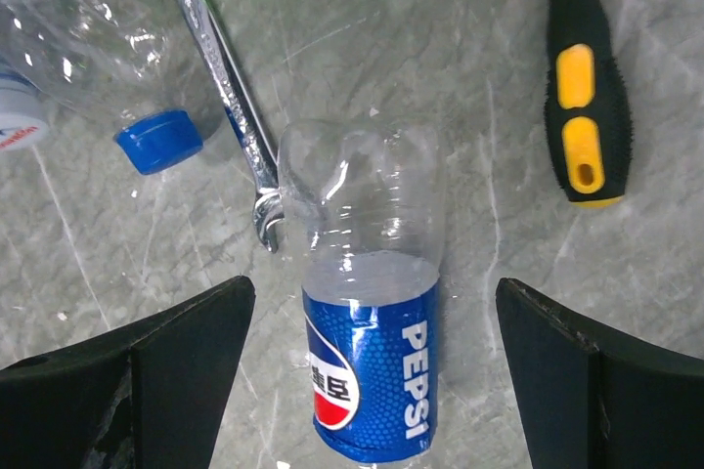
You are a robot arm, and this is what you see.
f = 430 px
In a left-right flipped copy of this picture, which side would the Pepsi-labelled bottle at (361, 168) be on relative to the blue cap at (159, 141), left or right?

left

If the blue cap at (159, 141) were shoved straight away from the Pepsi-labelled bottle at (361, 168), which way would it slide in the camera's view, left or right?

left

